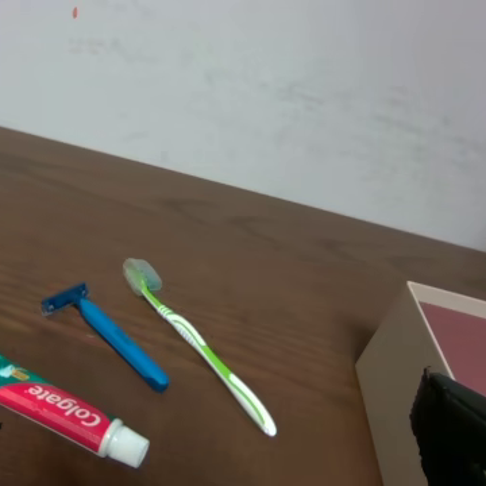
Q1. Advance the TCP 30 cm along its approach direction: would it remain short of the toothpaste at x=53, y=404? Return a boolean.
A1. False

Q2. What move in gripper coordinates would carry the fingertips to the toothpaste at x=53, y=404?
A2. Left by 8.3 cm, then down by 12.4 cm, then forward by 11.7 cm.

